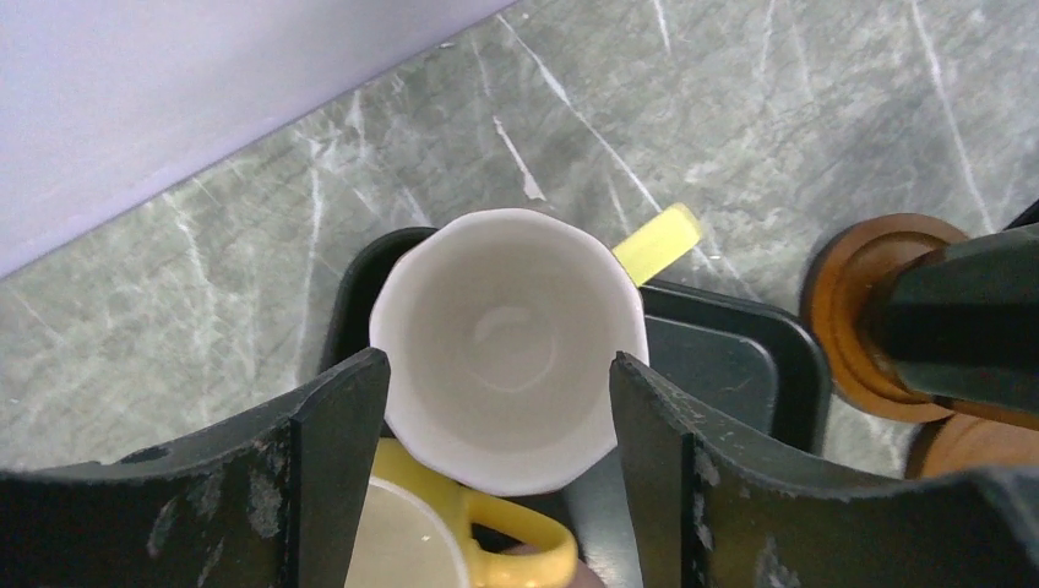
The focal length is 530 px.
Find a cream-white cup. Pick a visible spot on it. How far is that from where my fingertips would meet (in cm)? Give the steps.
Where the fingertips would meet: at (496, 359), depth ~ 14.9 cm
Cream-white cup: at (506, 312), depth ~ 18.1 cm
Forward = object depth - fingertip depth = 18.1 - 14.9 = 3.2 cm
Right of the fingertips ~ 0.2 cm
Down from the fingertips ~ -1.2 cm
Distance = sqrt(forward**2 + right**2 + down**2) = sqrt(3.2**2 + 0.2**2 + (-1.2)**2) = 3.4 cm
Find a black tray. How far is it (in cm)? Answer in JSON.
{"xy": [734, 349], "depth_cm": 27.7}
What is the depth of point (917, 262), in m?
0.24
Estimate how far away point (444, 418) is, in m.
0.16
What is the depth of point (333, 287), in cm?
26.4
